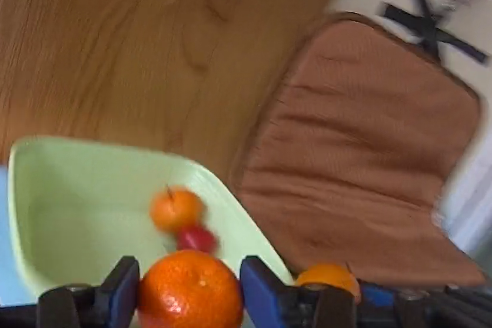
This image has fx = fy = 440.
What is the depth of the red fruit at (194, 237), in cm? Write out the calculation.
True size ≈ 3.2 cm
Endpoints: (176, 235), (217, 240)
Size in pixels = √((217 − 176)² + (240 − 235)²) = 41 px
Distance from the camera = focal length × true size / size in pixels = 440 × 3.2 / 41 = 34.3 cm
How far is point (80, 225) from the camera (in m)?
0.34
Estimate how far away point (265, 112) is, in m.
0.46
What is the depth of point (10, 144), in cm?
38.5
